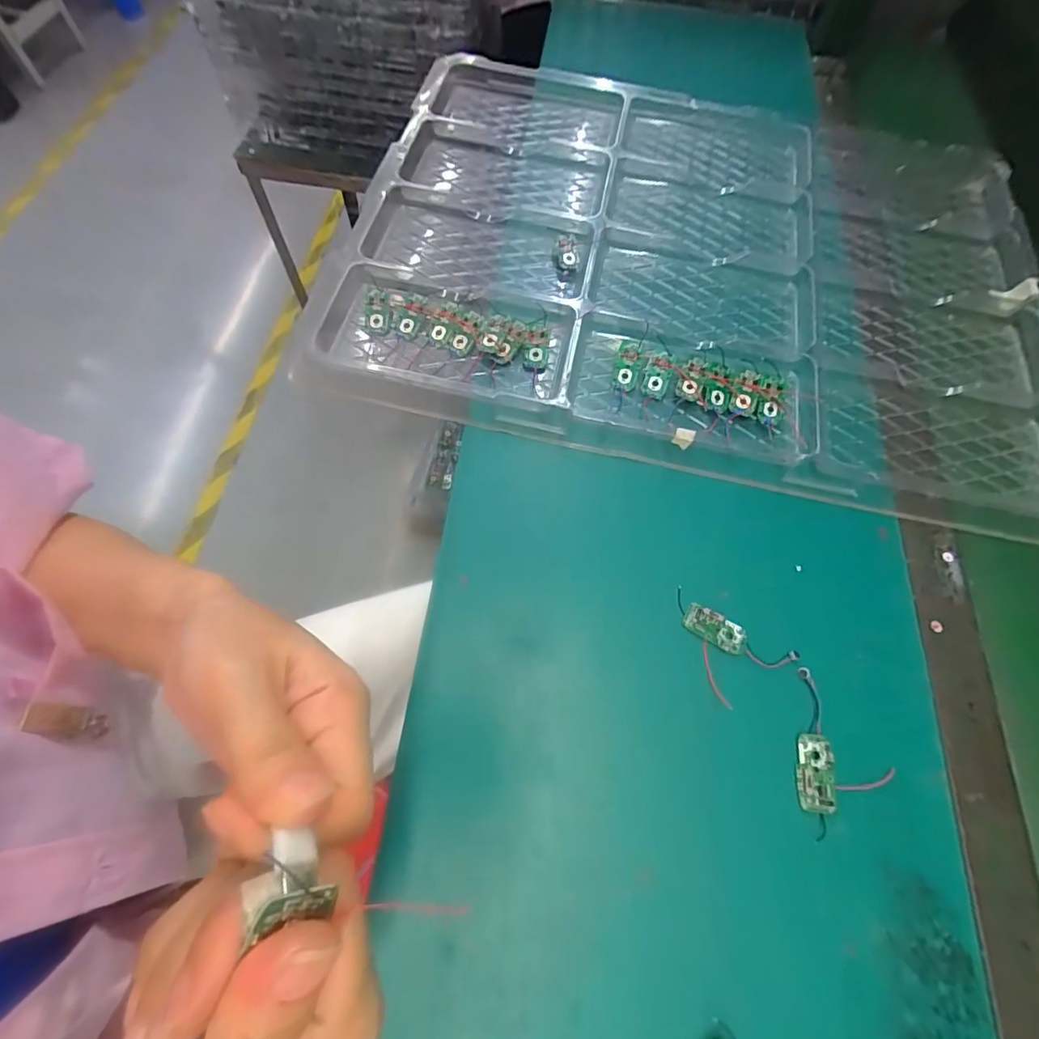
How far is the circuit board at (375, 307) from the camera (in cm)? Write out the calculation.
Edges: (376, 287), (377, 334)
Physical span ≈ 3.5 cm
Span in pixels = √((377 − 376)² + (334 − 287)²) = 47 px
Focal length ≈ 500 px
Distance = focal length × physical span / span in pixels = 500 × 3.5 / 47 = 37.2 cm
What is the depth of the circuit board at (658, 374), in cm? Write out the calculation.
Edges: (664, 353), (650, 398)
Physical span ≈ 3.4 cm
Span in pixels = √((664 − 650)² + (398 − 353)²) = 47 px
Distance = focal length × physical span / span in pixels = 500 × 3.4 / 47 = 36.2 cm
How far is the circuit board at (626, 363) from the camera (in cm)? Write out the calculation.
Edges: (635, 343), (618, 390)
Physical span ≈ 3.7 cm
Span in pixels = √((635 − 618)² + (390 − 343)²) = 50 px
Distance = focal length × physical span / span in pixels = 500 × 3.7 / 50 = 37.0 cm
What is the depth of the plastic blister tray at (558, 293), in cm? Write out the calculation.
Edges: (307, 310), (815, 406)
Physical span ≈ 42.9 cm
Span in pixels = √((815 − 307)² + (406 − 310)²) = 517 px
Distance = focal length × physical span / span in pixels = 500 × 42.9 / 517 = 41.5 cm
